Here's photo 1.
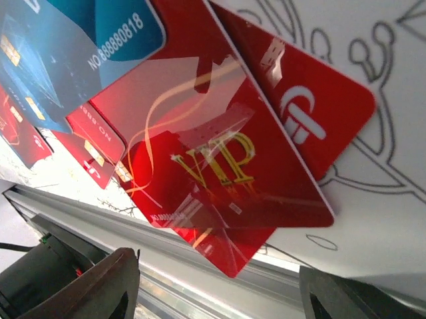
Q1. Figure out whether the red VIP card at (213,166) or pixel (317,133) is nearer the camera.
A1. Pixel (317,133) is nearer.

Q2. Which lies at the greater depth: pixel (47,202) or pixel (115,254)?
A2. That would be pixel (47,202).

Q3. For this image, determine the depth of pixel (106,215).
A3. 0.222 m, roughly.

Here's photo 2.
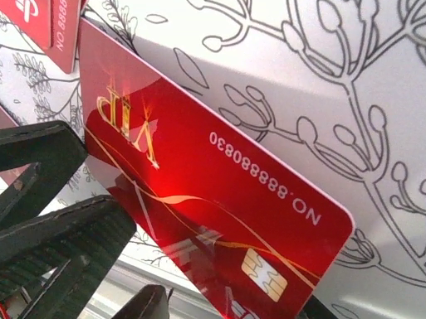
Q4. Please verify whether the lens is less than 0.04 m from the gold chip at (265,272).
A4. no

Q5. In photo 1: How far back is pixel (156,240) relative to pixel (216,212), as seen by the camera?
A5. Roughly 0.087 m farther from the camera.

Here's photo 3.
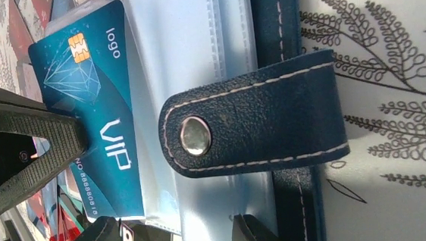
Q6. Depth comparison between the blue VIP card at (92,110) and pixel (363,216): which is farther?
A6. The blue VIP card at (92,110).

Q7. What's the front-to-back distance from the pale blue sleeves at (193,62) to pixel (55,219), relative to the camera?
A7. 0.188 m more distance.

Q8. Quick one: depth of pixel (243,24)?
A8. Close to 0.084 m.

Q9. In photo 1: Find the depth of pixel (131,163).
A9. Looks like 0.097 m.

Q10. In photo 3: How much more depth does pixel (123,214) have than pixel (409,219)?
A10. 0.062 m, approximately.

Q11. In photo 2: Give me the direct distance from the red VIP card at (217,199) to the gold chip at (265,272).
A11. Approximately 0.019 m.

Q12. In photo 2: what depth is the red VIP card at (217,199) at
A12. Estimated at 0.078 m.

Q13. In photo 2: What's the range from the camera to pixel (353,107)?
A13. Roughly 0.063 m from the viewpoint.

